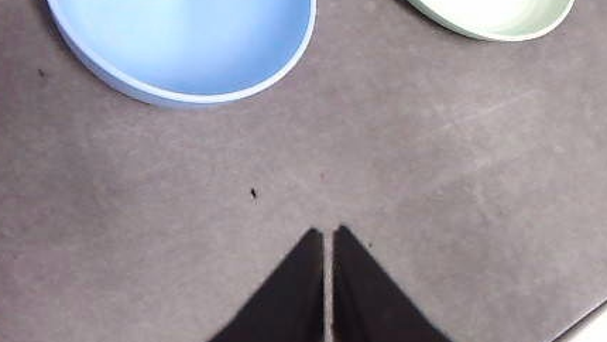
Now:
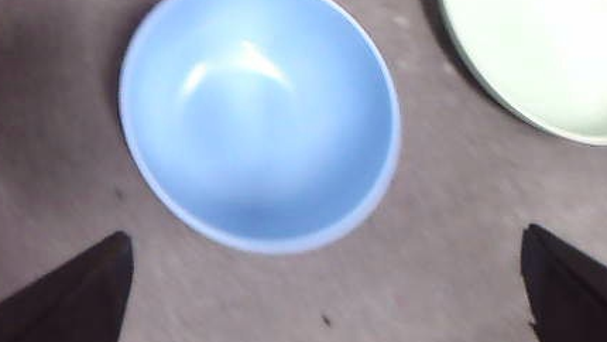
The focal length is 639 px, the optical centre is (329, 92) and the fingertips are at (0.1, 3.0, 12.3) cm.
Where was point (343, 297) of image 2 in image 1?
[270, 174]
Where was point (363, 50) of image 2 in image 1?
out of view
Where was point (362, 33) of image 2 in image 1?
out of view
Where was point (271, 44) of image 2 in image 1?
out of view
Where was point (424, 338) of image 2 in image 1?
[348, 211]
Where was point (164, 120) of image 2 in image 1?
out of view
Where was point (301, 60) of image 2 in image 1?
out of view
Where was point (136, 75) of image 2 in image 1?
out of view
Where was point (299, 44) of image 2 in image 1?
out of view
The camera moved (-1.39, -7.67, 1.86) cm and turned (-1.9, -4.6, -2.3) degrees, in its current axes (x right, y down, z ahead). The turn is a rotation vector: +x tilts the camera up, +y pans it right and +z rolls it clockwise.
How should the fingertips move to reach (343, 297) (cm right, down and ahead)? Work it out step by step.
Match in image 1: (270, 174)
Lens distortion: small
With the camera's turn undone = (270, 174) rotated by (1.9, 4.6, 2.3) degrees = (319, 151)
Parallax in y = 151 - 297 = -146 px
Pixels from centre = 151 - 92 = 59 px
Depth = (focal length × move down - pixels from centre × move ahead) / parallax = (639 × (-7.67) - 59 × 1.86) / (-146) = (-4901.13 - 109.74) / (-146) = -5010.87 / (-146) = 34.3 cm
Right of the camera = (x - centre x) × depth / focal length = (343 - 329) × 34.3 / 639 = 0.8 cm
Down from the camera = (y - centre y) × depth / focal length = (297 - 92) × 34.3 / 639 = 11.0 cm
Offset = (right, down, depth) - fingertips = (0.8, 11.0, 34.3) - (0.1, 3.0, 12.3) = (0.7, 8.0, 22.0) cm
If I closed now, would that point be between the fingertips? no
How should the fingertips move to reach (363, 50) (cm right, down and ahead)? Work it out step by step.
Match in image 1: out of view, so can't triangulate
Estimated depth ≈ 34.7 cm
Right of the camera = (x - centre x) × depth / focal length = (363 - 329) × 34.7 / 639 = 1.8 cm
Down from the camera = (y - centre y) × depth / focal length = (50 - 92) × 34.7 / 639 = -2.3 cm
Offset = (right, down, depth) - fingertips = (1.8, -2.3, 34.7) - (0.1, 3.0, 12.3) = (1.7, -5.3, 22.4) cm
If I closed now, would that point be between the fingertips? no
